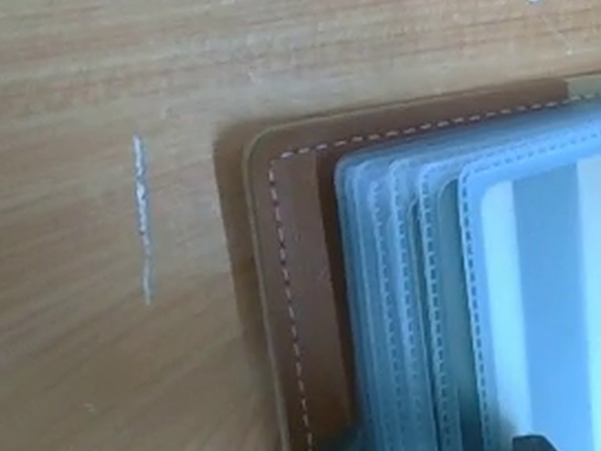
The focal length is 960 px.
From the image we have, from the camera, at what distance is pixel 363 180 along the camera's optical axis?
132mm

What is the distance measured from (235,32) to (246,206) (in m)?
0.024

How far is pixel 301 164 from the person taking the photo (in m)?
0.136

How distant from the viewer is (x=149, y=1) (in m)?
0.134

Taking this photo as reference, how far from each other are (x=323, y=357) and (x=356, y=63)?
44 mm

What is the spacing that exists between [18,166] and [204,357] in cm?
3.7

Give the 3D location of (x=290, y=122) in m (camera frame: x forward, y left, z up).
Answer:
(0.143, 0.001, 0.015)

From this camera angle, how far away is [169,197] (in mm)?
139

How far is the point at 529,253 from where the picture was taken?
0.139 metres

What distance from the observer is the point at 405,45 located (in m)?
0.148

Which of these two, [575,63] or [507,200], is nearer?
[507,200]

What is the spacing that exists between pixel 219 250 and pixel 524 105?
0.055m

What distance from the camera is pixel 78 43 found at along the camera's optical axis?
13.1 cm

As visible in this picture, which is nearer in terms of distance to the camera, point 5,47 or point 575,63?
point 5,47

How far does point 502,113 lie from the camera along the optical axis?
15.1 centimetres

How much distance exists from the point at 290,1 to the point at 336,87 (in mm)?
14

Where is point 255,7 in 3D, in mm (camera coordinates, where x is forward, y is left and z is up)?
(139, 6, 30)

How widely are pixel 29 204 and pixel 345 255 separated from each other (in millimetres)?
42

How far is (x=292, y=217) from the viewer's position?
13.7cm

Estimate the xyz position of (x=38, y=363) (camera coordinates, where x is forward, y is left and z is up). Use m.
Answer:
(0.136, 0.035, -0.019)
